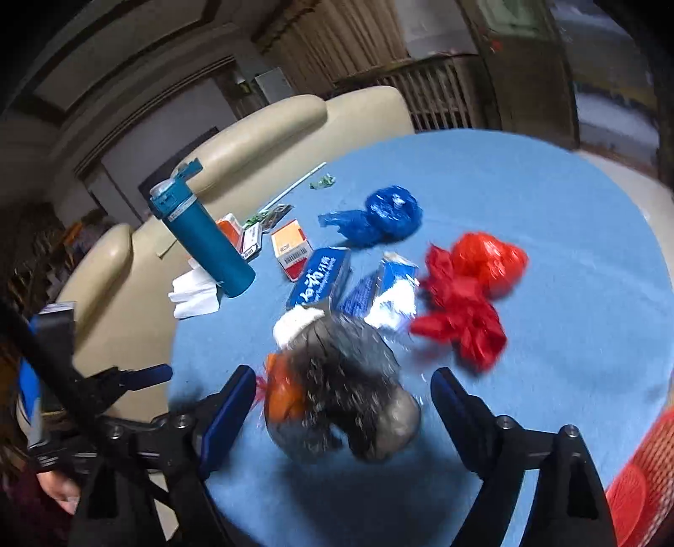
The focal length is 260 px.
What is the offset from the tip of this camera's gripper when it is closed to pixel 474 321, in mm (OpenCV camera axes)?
(100, -17, 44)

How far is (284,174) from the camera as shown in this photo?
27.77 inches

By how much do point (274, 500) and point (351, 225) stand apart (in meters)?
0.32

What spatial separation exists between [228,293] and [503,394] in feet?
1.32

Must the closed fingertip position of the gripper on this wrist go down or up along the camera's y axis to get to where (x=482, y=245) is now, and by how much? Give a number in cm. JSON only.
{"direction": "up", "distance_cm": 8.0}

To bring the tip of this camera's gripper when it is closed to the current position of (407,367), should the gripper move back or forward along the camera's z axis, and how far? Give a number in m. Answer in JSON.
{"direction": "forward", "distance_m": 0.077}

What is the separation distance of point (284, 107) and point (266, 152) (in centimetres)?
15.5

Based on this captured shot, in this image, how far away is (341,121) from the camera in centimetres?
71.0

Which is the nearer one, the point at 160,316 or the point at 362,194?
the point at 362,194

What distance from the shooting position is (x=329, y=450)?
182mm

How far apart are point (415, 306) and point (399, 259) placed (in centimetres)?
5.2

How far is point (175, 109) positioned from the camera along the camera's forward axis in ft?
8.20

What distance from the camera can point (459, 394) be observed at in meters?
0.09

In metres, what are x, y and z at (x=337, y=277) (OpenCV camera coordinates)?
(-0.002, -0.019, 0.276)

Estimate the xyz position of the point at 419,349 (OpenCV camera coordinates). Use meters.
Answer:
(0.070, 0.047, 0.213)

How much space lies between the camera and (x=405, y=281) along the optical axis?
0.810ft

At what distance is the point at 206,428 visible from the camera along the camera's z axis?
0.07 metres

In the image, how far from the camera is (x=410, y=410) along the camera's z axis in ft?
0.51

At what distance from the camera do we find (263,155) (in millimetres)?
649

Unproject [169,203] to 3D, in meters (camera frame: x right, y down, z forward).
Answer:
(-0.237, -0.127, 0.287)

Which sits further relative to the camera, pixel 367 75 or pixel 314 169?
pixel 367 75

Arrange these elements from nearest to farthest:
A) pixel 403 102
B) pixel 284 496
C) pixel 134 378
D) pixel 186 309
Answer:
pixel 284 496
pixel 134 378
pixel 186 309
pixel 403 102

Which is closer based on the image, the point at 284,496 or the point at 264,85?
the point at 284,496

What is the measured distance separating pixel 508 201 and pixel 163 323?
0.89 meters

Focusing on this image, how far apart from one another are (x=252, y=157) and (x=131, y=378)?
648mm

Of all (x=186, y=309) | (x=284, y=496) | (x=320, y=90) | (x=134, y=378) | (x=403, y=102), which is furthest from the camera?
(x=320, y=90)

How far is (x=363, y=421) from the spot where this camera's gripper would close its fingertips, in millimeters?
55
